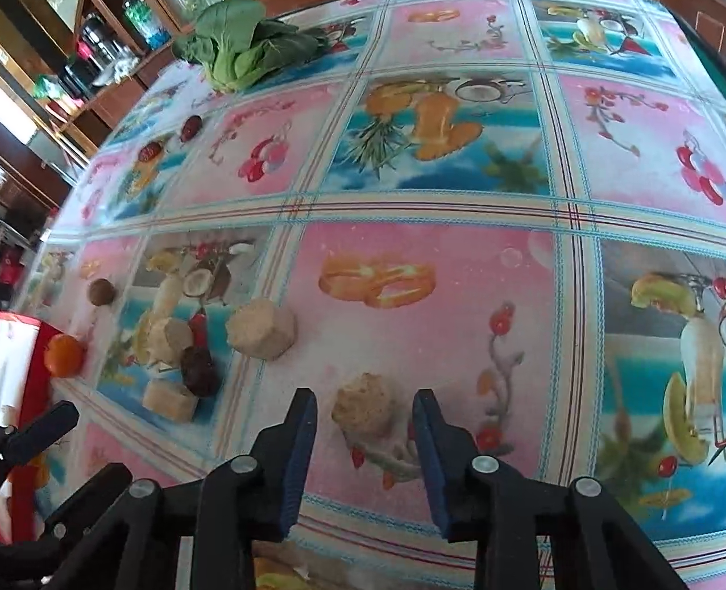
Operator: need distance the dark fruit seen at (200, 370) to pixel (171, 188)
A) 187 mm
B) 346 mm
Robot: A
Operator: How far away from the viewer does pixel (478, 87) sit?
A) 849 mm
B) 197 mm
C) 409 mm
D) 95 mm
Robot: B
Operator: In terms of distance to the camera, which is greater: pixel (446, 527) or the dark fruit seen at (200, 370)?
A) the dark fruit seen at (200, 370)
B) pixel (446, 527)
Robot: A
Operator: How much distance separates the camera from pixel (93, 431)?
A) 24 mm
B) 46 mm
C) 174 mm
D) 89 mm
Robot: C
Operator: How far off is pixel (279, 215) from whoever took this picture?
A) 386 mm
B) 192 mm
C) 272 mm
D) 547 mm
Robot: B
